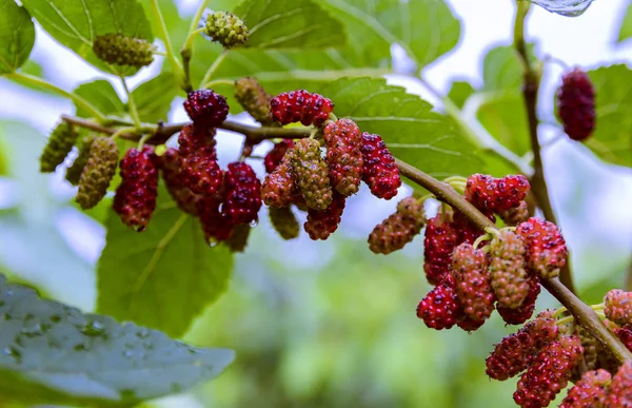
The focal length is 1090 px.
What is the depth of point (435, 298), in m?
0.28
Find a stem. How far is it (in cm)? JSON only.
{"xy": [59, 92], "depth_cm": 34.2}
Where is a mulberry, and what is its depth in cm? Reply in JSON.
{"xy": [137, 189], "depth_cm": 31.7}
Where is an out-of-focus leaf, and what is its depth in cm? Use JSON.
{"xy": [405, 124], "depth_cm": 33.8}
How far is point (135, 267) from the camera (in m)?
0.39
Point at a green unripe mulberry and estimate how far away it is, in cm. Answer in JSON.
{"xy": [97, 172], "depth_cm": 31.5}
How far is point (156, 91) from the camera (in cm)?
37.8
